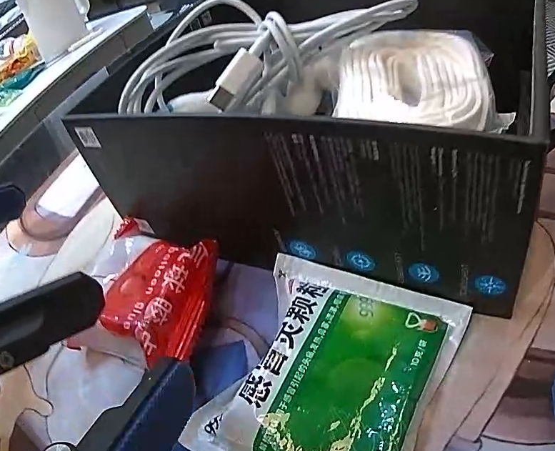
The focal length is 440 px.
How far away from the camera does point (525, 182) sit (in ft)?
0.289

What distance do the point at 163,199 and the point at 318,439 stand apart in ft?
0.351

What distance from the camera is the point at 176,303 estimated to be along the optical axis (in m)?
0.150

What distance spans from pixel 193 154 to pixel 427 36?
4.00 inches

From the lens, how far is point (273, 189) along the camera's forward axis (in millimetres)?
134

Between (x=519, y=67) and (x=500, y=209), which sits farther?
(x=519, y=67)

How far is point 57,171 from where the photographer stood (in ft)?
0.970

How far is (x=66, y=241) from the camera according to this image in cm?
23.2

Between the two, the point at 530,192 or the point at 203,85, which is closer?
the point at 530,192

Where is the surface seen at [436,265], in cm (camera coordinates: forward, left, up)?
(12.4, -4.7, -1.2)

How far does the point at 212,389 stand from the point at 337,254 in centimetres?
6.4

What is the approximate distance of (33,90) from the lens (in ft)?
2.783

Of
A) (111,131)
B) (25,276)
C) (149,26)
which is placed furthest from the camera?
(149,26)

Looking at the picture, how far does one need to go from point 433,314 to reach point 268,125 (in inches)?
3.09

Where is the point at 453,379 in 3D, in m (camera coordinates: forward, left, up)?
(0.122, -0.053, -0.048)

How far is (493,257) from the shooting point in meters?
0.110

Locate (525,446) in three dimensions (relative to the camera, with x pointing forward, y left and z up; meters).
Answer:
(0.100, -0.068, -0.065)

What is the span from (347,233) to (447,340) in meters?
0.047

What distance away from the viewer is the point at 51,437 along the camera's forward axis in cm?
14.9

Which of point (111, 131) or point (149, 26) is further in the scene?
point (149, 26)

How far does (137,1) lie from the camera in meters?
2.475

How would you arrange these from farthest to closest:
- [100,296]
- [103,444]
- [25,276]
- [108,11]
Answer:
[108,11] > [25,276] > [100,296] > [103,444]

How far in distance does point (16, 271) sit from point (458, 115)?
24.6 centimetres
